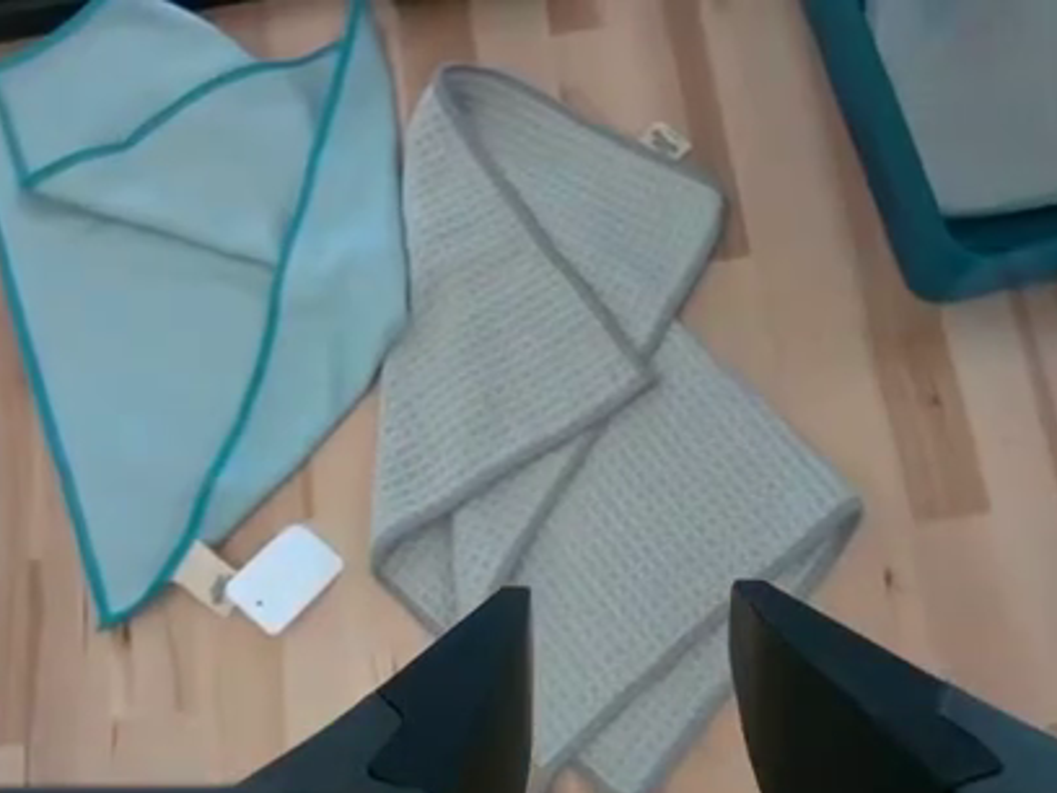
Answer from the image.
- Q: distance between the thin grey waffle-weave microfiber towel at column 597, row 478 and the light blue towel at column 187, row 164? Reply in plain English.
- As the crow flies, the thin grey waffle-weave microfiber towel at column 597, row 478 to the light blue towel at column 187, row 164 is 29.4 cm.
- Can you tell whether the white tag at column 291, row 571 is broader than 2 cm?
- yes
